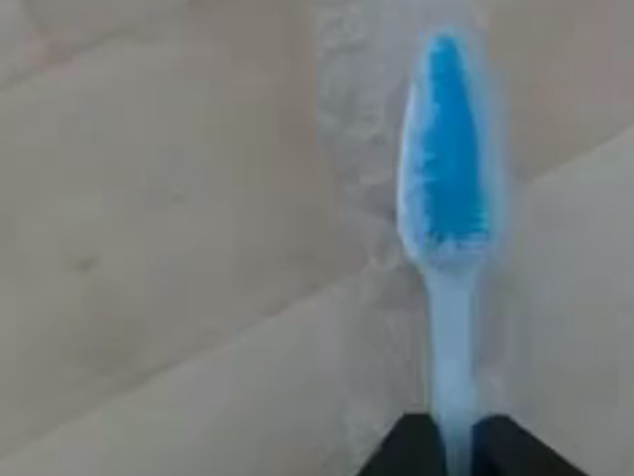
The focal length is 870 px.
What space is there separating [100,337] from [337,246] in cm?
3.0

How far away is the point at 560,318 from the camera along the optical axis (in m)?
0.103

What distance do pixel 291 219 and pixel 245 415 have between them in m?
0.024

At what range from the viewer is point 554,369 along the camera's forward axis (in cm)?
10.2

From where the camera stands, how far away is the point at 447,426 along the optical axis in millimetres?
100

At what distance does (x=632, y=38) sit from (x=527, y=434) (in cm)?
5.3

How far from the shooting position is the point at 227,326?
0.340ft

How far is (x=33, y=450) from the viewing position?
0.322 ft

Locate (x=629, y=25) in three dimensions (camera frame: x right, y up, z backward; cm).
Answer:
(4.0, 2.7, -11.0)

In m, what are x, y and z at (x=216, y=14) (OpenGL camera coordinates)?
(-0.013, 0.028, -0.113)

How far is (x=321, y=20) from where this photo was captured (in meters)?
0.113

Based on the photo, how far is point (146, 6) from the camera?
0.111 m

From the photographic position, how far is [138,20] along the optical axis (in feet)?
0.361

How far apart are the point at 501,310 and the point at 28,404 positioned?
0.184ft

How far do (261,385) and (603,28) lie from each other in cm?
6.3

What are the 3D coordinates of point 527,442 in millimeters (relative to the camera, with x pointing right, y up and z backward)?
(23, -22, -93)

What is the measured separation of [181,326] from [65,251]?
1.7 cm

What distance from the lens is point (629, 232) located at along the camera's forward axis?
105mm
